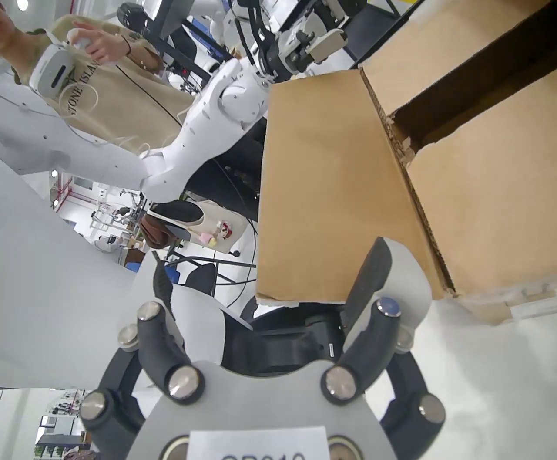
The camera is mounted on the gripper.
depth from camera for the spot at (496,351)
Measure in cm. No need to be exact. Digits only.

19

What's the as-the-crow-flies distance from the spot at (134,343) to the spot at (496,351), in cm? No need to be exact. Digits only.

31

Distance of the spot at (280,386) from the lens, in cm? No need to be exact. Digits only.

6

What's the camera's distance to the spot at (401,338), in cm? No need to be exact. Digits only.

8

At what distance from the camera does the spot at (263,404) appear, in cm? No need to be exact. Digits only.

6

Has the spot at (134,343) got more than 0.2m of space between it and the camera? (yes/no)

no

